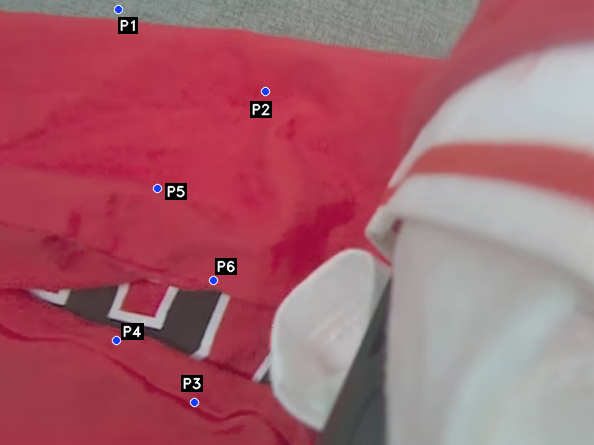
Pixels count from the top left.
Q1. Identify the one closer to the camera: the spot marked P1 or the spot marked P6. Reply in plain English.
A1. Between the spot marked P1 and the spot marked P6, the one closer to the camera is the spot marked P6.

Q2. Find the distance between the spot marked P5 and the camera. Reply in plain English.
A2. The camera is separated from the spot marked P5 by 16.7 cm.

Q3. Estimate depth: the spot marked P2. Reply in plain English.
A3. The camera is separated from the spot marked P2 by 17.2 cm.

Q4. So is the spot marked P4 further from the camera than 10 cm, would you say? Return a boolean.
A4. true

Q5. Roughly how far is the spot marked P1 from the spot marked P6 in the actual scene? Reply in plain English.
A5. Measured in 3D, the distance from the spot marked P1 to the spot marked P6 is 9.6 cm.

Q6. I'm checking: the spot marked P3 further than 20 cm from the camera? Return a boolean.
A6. false

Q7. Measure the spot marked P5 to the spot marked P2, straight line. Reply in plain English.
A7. distance from the spot marked P5 to the spot marked P2 is roughly 4.2 cm

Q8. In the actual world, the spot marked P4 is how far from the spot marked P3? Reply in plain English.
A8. The distance from the spot marked P4 to the spot marked P3 is 2.7 cm.

